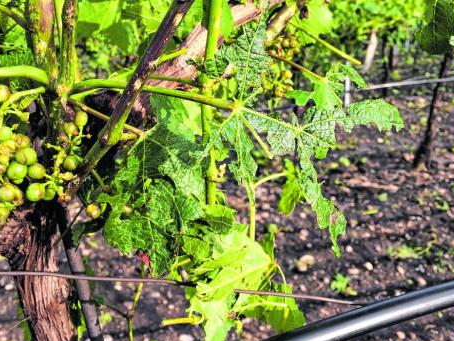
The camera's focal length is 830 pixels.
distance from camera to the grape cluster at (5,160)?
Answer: I'd say 563 mm.
